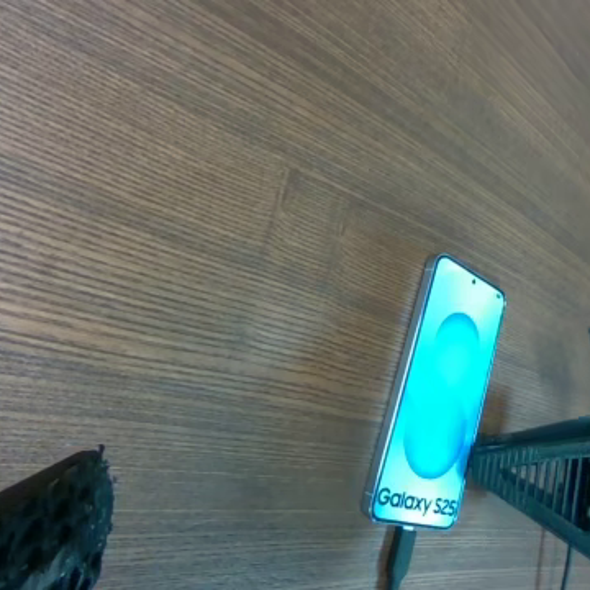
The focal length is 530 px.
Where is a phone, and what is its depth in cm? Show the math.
Location: (413, 485)
Endpoints: (405, 524), (469, 268)
Apparent span = sqrt((469 - 405)^2 + (524 - 268)^2) = 264 px
Physical span ≈ 14.6 cm
Depth = focal length * physical span / apparent span = 530 * 14.6 / 264 = 29.3 cm
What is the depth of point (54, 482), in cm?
8.0
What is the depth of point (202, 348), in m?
0.212
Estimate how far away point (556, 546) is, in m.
0.399
